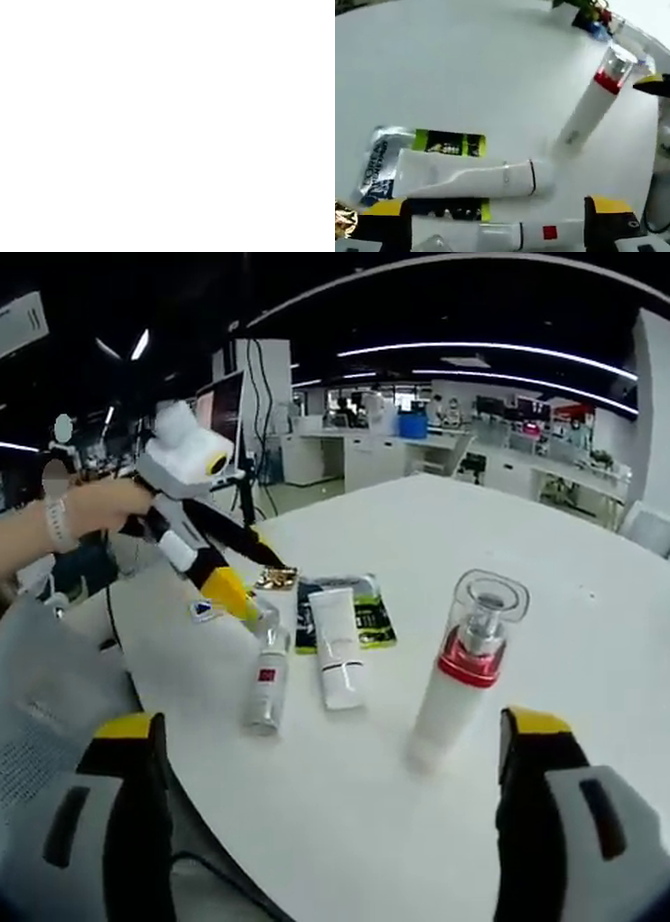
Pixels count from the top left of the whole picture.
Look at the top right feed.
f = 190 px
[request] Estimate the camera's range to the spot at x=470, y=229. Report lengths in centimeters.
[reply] Approx. 17.7cm.
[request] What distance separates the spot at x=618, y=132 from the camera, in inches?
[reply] Approx. 13.8in.
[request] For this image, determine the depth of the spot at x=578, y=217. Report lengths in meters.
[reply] Approx. 0.211m.
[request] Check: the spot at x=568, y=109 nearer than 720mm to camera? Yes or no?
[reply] Yes.
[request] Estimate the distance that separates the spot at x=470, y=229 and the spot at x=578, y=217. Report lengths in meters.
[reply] Approx. 0.135m.
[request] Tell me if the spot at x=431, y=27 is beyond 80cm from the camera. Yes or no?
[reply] No.
